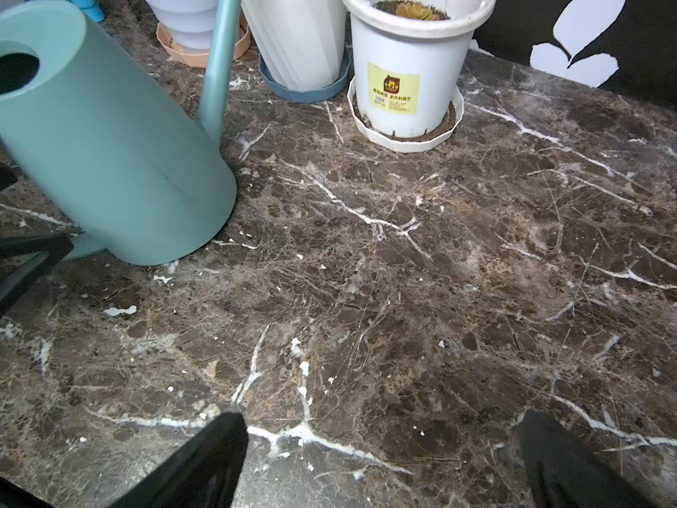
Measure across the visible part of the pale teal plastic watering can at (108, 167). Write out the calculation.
Actual size ≈ 17.1 cm
Endpoints: (108, 35), (108, 249)
Apparent size = 249 − 35 = 214 px
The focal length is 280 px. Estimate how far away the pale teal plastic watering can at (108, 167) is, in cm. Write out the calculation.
Depth = focal length × actual size / apparent size = 280 × 17.1 / 214 = 22.4 cm
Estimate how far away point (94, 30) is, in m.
0.197
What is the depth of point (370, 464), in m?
0.248
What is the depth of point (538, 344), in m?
0.300
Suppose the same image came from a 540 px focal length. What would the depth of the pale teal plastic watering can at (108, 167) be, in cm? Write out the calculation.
Depth = focal length × actual size / apparent size = 540 × 17.1 / 214 = 43.1 cm
